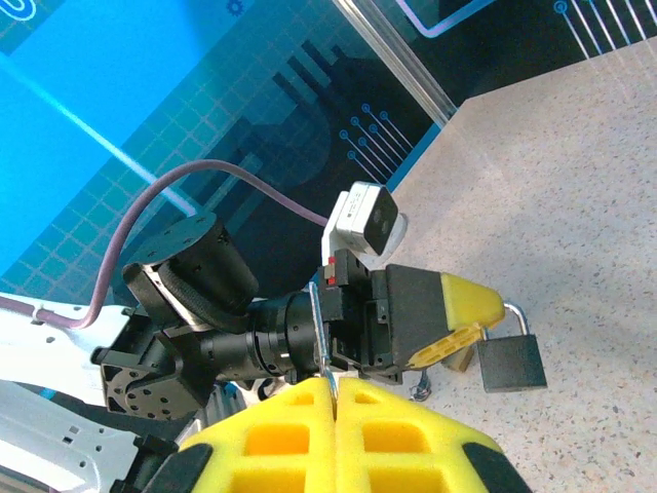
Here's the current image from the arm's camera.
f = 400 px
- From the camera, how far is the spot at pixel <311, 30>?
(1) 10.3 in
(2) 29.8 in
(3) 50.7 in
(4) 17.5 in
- 2
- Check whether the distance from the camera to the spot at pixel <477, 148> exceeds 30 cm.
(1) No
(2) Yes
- 2
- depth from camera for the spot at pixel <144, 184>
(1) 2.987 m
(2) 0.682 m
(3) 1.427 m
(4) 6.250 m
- 2
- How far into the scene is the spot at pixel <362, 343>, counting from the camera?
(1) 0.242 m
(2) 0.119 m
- 1
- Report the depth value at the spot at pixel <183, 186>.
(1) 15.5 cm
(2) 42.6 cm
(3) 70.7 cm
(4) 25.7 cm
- 3
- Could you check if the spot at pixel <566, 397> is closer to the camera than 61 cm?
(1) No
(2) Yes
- 2
